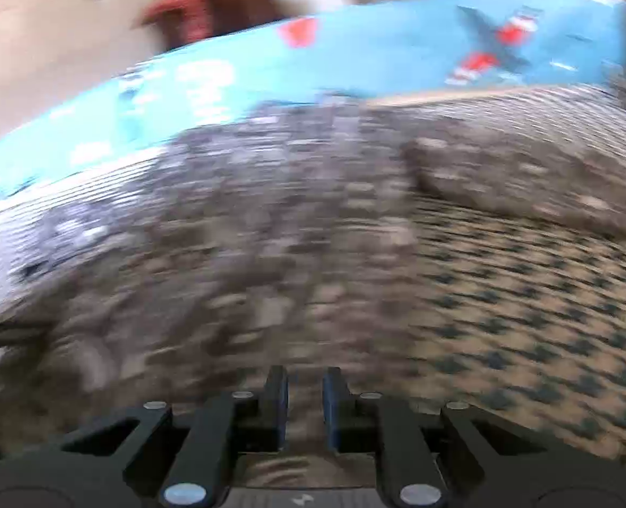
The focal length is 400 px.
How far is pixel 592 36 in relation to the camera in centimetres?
44.5

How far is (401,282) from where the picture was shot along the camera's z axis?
9.36 inches

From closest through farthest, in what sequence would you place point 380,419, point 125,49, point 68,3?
point 380,419 < point 68,3 < point 125,49

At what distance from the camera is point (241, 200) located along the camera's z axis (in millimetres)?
386

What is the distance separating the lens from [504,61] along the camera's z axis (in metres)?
0.507

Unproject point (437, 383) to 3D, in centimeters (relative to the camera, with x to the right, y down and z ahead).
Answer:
(6.2, 6.3, 18.4)

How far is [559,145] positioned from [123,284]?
1.413 ft

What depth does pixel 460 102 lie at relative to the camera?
1.719 ft

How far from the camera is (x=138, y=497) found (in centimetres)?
4.9

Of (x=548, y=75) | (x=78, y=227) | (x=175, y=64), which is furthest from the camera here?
(x=175, y=64)

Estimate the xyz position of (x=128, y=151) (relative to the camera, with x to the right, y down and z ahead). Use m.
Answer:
(-0.343, -0.197, 0.677)

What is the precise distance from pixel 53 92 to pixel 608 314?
77.13 inches

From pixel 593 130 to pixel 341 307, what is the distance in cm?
38.6

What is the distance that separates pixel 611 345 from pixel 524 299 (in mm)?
61

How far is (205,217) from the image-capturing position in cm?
35.8

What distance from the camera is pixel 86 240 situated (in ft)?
1.307

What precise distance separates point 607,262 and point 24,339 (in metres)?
0.393

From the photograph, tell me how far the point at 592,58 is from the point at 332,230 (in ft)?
1.812

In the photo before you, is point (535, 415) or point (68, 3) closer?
point (535, 415)

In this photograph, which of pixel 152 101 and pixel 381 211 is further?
pixel 152 101

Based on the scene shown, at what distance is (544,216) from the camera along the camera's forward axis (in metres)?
0.255

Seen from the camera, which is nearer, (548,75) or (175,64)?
(548,75)

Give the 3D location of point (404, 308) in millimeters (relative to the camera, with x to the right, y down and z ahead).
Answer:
(53, 31, 225)
